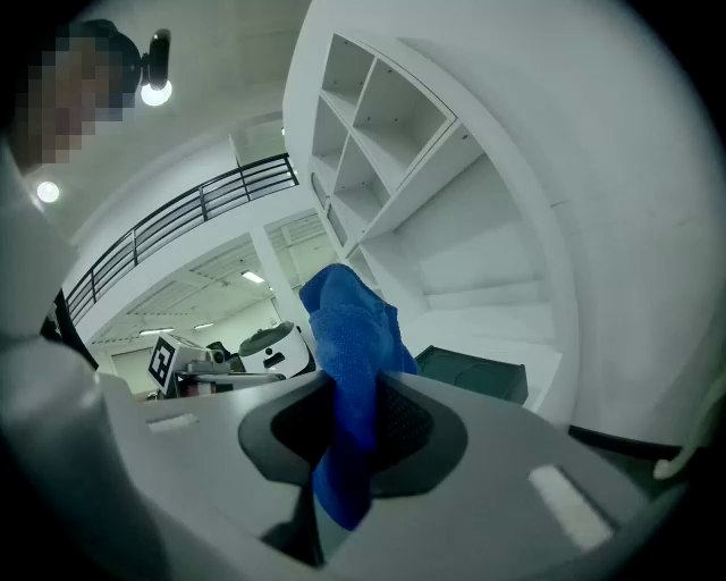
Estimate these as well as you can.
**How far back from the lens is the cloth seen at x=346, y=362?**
Around 82 millimetres.

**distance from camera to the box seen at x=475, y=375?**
Around 264 millimetres.

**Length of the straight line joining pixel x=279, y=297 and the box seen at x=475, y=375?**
Around 2143 millimetres.

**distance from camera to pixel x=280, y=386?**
Around 71 millimetres.

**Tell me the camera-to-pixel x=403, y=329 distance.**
Around 863 millimetres.

